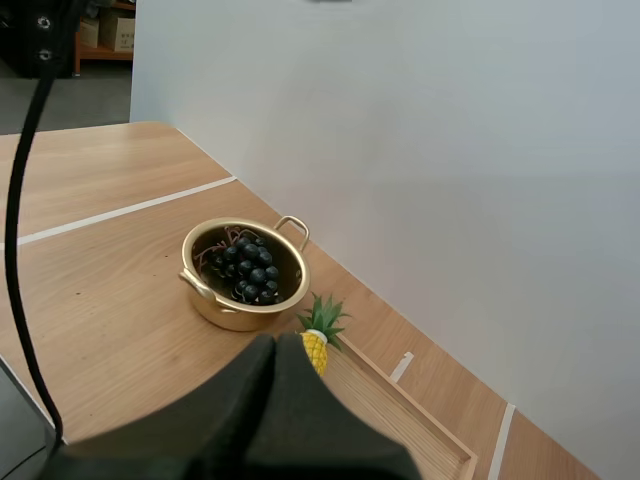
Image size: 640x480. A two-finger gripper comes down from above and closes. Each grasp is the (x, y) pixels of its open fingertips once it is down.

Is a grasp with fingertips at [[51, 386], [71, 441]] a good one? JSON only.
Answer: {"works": false, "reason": "finger_hits_object"}

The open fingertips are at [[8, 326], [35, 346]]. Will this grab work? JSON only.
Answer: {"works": true}

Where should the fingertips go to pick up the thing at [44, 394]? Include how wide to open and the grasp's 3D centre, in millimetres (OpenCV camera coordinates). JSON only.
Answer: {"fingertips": [[22, 310], [47, 376]], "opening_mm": 72, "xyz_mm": [-242, 83, 322]}

